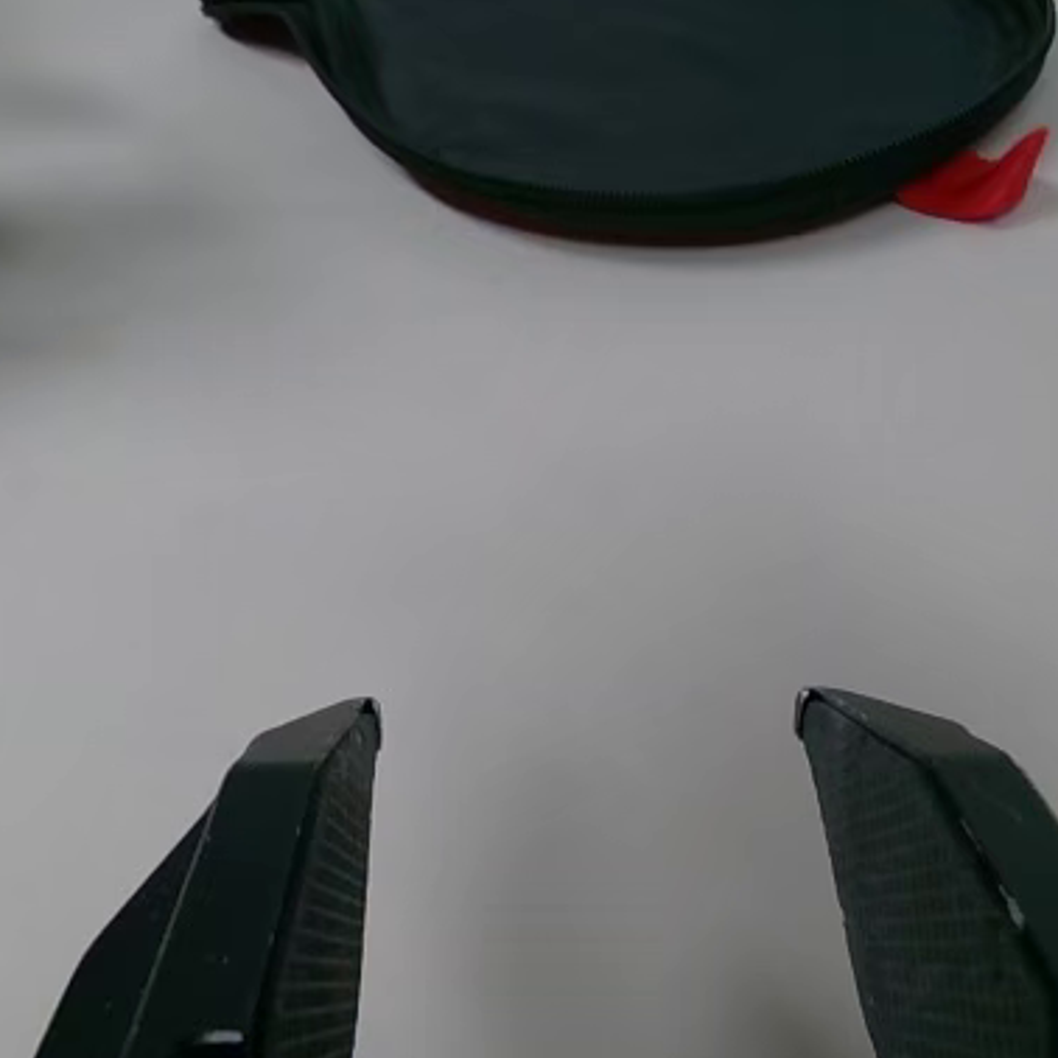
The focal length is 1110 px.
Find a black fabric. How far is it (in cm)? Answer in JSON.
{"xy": [636, 99], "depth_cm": 28.6}
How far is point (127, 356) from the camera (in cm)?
25.7
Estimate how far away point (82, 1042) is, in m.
0.063
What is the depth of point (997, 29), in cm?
28.0
